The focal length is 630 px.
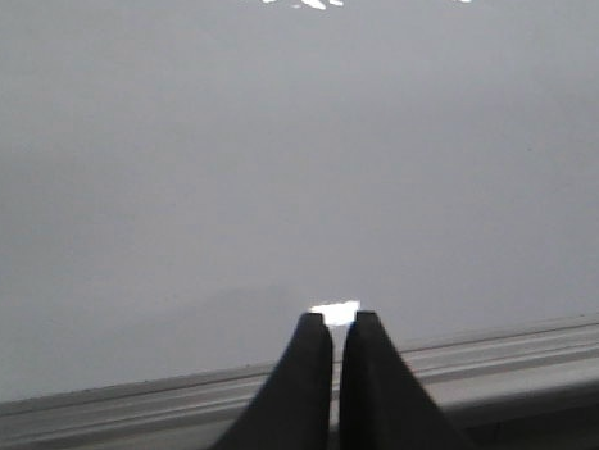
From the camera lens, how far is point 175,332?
170 millimetres

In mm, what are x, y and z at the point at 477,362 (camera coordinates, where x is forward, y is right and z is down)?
(172, 48, 37)

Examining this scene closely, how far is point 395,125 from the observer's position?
180 millimetres

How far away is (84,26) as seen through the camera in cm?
17.0

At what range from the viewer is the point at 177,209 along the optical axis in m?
0.17

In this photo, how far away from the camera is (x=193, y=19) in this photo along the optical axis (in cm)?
17.3

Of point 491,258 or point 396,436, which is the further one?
point 491,258

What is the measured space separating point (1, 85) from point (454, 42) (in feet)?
0.41

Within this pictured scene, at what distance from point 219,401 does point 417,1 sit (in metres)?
0.12

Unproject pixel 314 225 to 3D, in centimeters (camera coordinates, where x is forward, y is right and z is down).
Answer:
(17.7, 0.4, 0.0)

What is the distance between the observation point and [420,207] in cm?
18.0

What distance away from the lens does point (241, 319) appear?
172 millimetres

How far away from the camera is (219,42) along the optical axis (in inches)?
6.85

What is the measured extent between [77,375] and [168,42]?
8.9cm

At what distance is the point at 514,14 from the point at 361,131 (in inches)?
2.40

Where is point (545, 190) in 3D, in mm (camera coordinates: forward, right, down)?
(183, 73, -10)

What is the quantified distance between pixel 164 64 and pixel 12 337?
3.12 inches

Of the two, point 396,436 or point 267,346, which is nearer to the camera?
point 396,436

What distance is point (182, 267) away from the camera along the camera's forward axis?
17.2 centimetres

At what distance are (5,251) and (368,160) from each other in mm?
98
